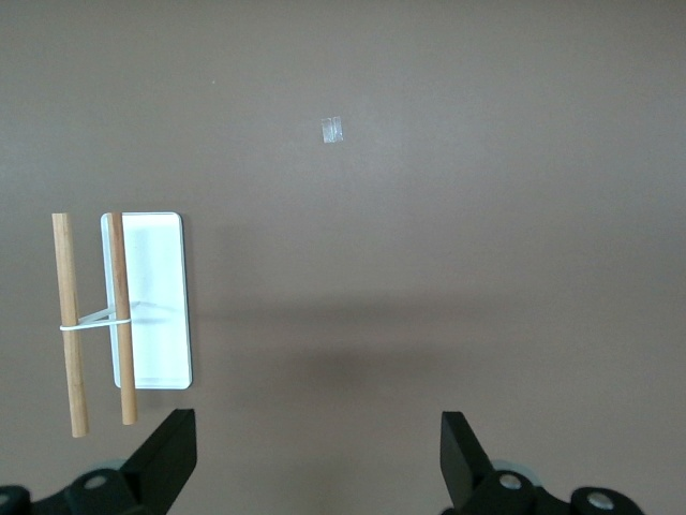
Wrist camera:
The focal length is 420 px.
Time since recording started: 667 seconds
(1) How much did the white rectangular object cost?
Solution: I can't tell its price from the photo.
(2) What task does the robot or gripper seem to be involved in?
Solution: The open gripper seems to be getting ready to handle the white object with two wooden rods, though the exact task isn't clear.
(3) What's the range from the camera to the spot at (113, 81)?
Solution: Approx. 53.3 cm.
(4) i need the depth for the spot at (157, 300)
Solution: Approx. 55.5 cm.
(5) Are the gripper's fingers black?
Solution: Yes, the gripper's fingers are black.
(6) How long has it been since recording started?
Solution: It has been 667 seconds since recording started.
